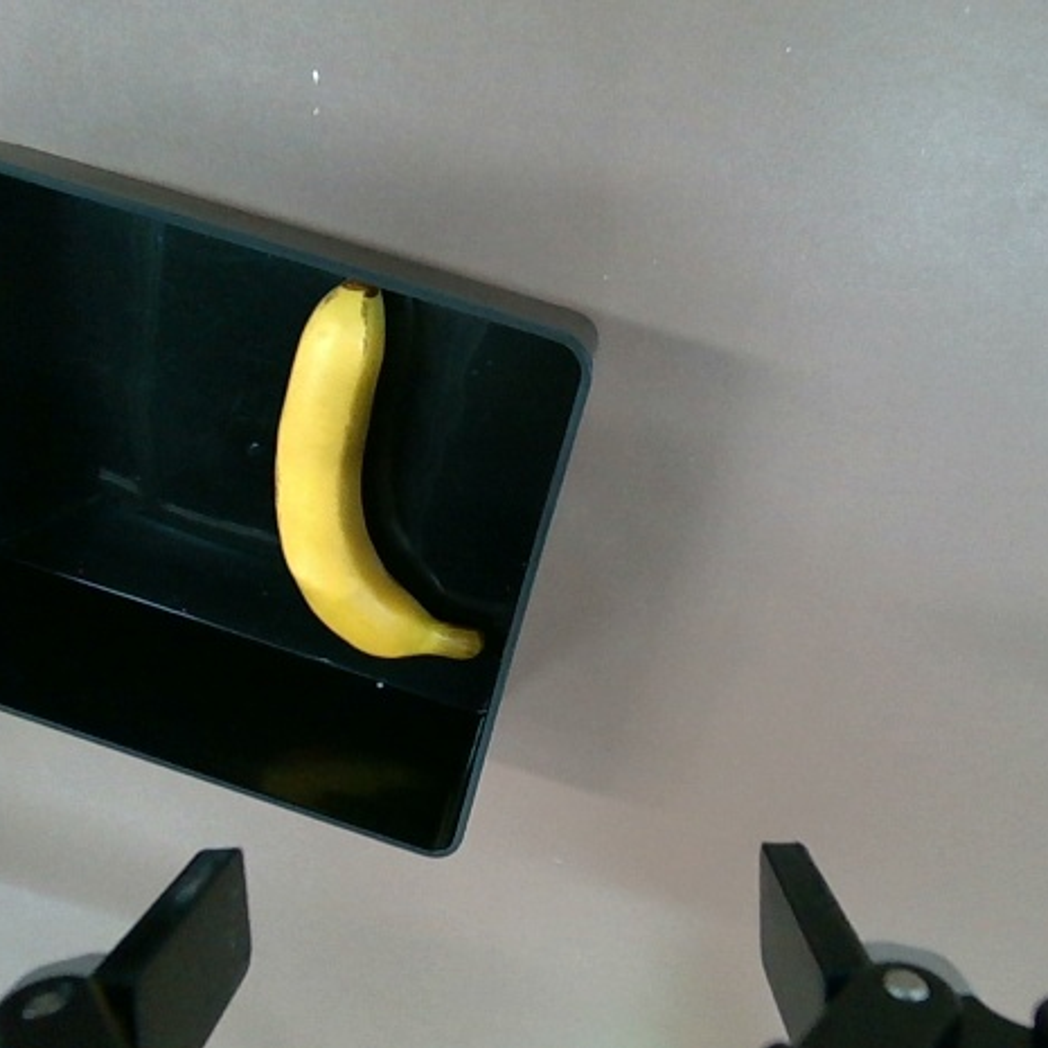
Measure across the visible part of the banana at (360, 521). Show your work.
Physical span ≈ 16.3 cm
Endpoints: (304, 330), (400, 656)
Span in pixels = √((400 - 304)² + (656 - 330)²) = 340 px
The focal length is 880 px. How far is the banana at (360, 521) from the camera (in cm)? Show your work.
Depth = focal length × physical span / span in pixels = 880 × 16.3 / 340 = 42.2 cm
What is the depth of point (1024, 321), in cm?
35.8
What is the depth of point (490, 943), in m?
0.541
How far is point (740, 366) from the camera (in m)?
0.385
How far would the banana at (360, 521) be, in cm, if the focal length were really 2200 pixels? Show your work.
Depth = focal length × physical span / span in pixels = 2200 × 16.3 / 340 = 105.5 cm
